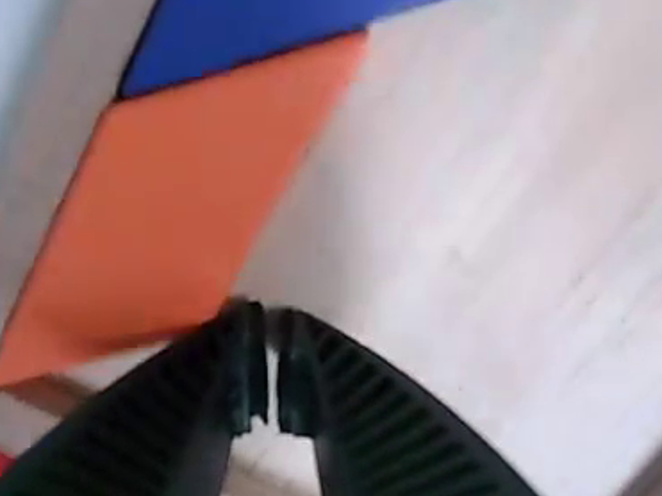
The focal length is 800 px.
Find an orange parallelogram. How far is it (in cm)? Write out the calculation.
Position in the image: (170, 211)
Edge pixels: (82, 155), (250, 250)
Size in the image = √((250 - 82)² + (250 - 155)²) = 193 px
True size ≈ 2.6 cm
Depth = focal length · true size / size in the image = 800 · 2.6 / 193 = 10.8 cm
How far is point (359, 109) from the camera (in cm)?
10.9
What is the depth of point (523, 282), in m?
0.12
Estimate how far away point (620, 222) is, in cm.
11.5
